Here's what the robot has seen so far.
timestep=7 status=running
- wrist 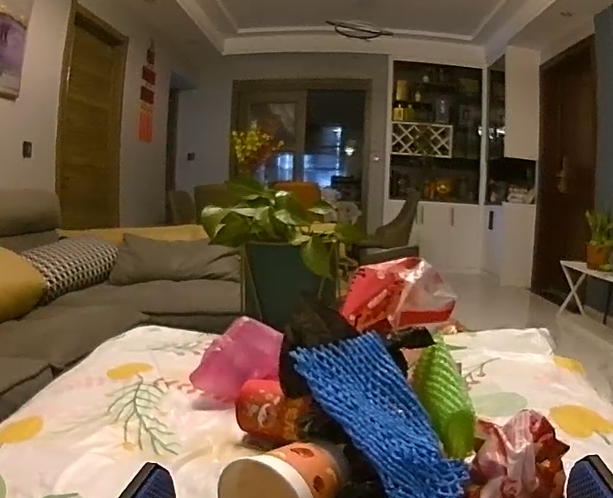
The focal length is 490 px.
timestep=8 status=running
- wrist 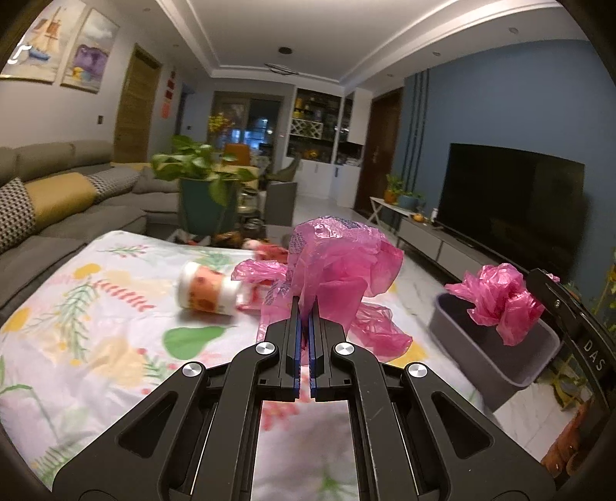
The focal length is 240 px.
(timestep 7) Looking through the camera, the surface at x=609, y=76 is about 2.9 metres away.
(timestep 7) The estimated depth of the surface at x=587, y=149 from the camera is 3.4 metres.
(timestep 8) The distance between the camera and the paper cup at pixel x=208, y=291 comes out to 0.3 metres.
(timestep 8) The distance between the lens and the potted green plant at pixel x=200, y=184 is 0.5 metres.
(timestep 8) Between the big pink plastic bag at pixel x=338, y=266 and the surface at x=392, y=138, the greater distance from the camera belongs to the surface at x=392, y=138.
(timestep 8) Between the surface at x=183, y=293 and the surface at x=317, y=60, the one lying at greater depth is the surface at x=317, y=60.
